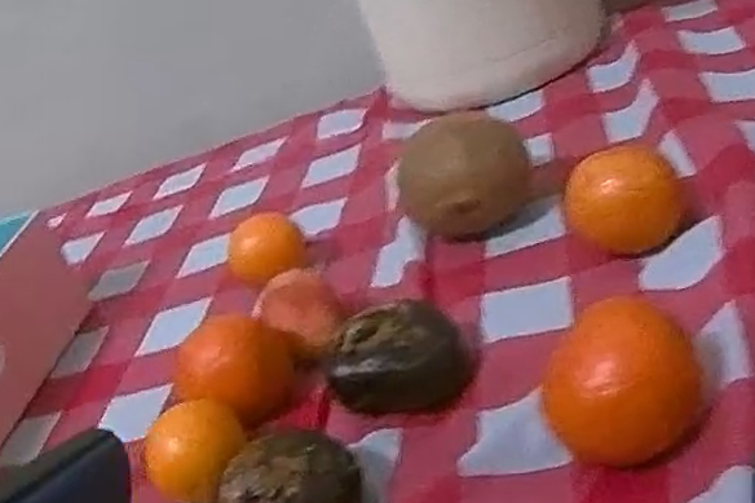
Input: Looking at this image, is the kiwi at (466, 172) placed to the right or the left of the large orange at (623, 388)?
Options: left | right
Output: left
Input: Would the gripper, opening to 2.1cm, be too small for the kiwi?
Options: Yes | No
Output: Yes
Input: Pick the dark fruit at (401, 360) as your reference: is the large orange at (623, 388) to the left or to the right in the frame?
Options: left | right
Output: right
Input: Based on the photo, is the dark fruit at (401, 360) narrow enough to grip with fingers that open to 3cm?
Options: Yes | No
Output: No
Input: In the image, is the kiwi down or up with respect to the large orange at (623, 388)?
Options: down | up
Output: up
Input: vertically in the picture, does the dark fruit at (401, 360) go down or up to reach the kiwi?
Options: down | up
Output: up
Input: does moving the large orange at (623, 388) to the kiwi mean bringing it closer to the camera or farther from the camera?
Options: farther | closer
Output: farther
